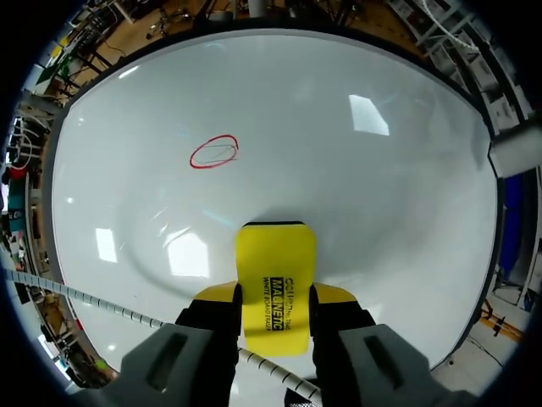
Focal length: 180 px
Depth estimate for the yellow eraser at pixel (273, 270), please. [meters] 0.097 m
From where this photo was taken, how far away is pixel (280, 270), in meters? 0.097 m
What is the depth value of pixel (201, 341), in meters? 0.045 m
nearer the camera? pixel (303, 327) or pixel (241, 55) pixel (303, 327)
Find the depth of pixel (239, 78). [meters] 0.126 m
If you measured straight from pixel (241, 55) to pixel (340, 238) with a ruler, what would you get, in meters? 0.192 m
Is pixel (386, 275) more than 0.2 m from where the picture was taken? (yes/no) no
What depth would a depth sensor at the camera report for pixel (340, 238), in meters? 0.133 m
